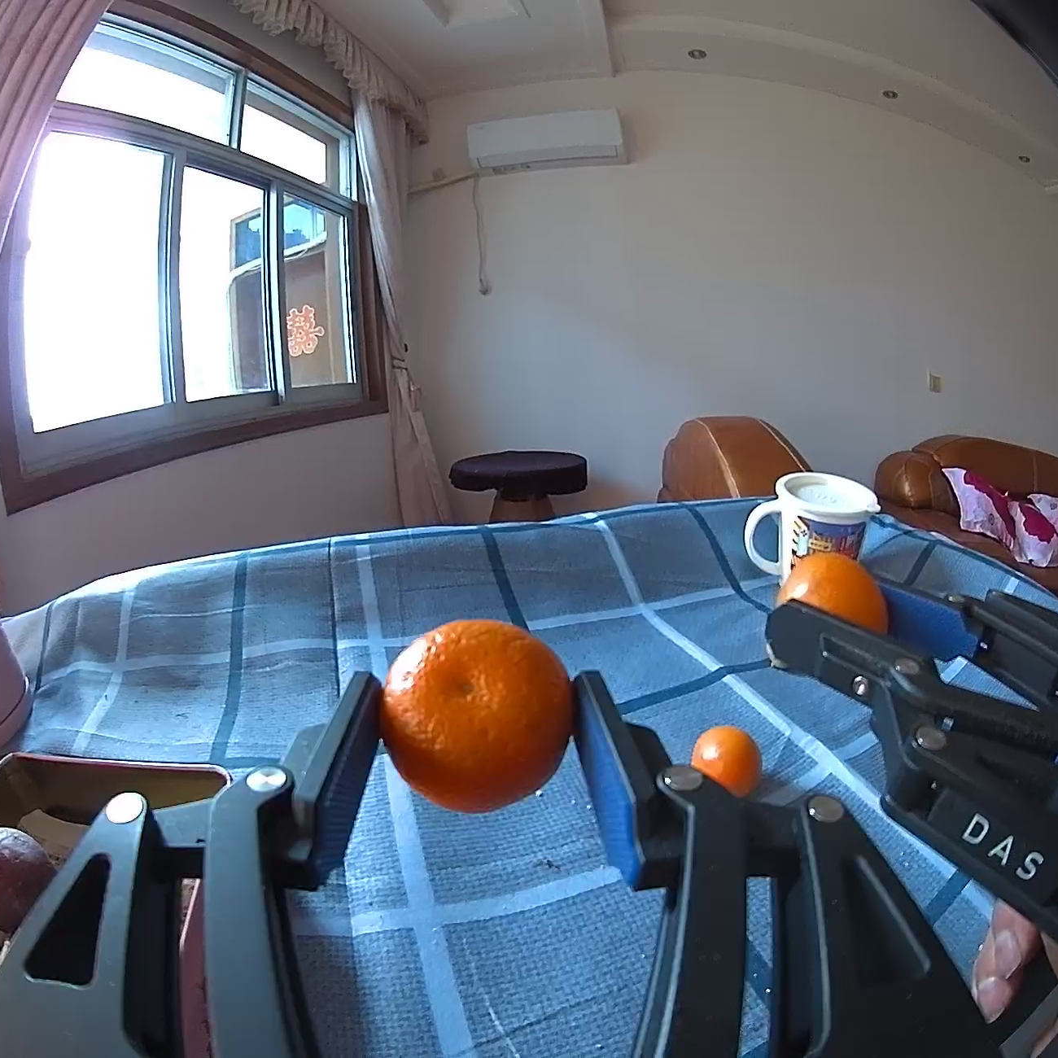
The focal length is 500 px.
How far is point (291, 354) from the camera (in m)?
1.815
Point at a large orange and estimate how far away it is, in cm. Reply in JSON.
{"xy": [478, 710], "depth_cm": 10.1}
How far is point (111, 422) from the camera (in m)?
0.998
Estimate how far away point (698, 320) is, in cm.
204.7
